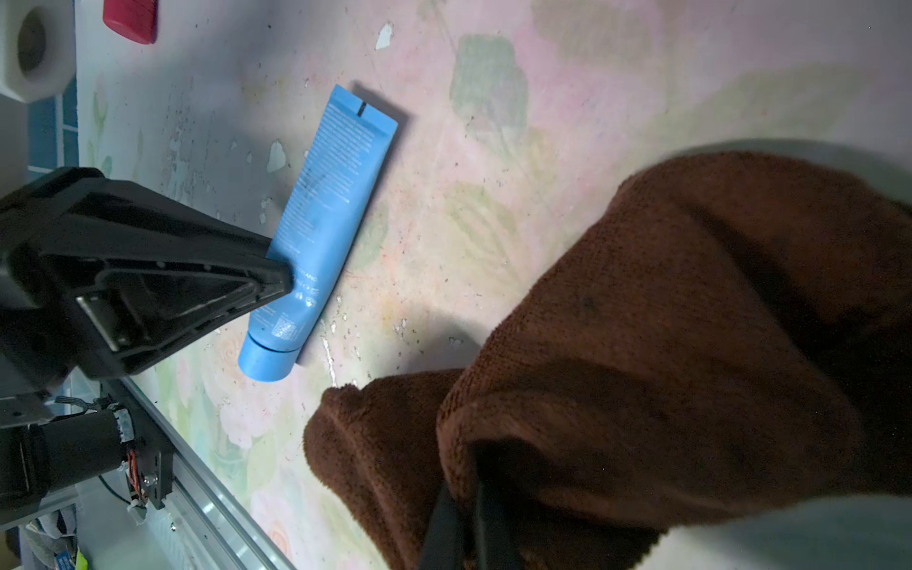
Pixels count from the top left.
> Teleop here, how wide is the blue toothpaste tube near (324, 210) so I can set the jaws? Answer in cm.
About 3.7 cm.
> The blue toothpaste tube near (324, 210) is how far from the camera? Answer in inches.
Around 6.1 in.
